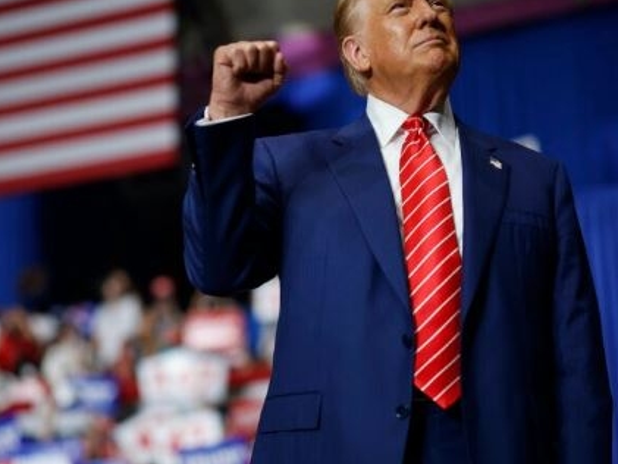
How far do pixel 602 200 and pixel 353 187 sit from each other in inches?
161

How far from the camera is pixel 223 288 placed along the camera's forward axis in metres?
1.49

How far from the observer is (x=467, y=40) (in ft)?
32.0

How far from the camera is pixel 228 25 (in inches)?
403

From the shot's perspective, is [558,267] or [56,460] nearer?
[558,267]

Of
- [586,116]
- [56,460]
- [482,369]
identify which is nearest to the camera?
[482,369]

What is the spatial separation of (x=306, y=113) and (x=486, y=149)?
835cm

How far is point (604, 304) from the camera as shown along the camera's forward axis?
5.31m

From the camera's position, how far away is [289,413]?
1.45 m

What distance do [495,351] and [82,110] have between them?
6288mm

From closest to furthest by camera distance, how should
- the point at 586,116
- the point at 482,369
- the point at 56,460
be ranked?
the point at 482,369, the point at 56,460, the point at 586,116

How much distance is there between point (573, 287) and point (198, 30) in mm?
8879

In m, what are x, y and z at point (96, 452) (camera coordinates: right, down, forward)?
(-1.23, 1.28, 6.90)

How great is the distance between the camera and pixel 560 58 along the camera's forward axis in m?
9.36

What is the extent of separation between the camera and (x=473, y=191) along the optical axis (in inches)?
60.0

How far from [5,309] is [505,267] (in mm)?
8993

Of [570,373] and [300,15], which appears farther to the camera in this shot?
[300,15]

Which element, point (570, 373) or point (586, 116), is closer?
point (570, 373)

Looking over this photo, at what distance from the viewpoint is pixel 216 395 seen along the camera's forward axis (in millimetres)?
7056

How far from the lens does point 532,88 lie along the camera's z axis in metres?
9.33

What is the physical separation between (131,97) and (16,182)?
2.98ft

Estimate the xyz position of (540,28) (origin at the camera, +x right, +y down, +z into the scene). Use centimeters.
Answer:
(181, -159, 954)

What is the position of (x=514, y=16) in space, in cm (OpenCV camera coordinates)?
(160, -168, 953)
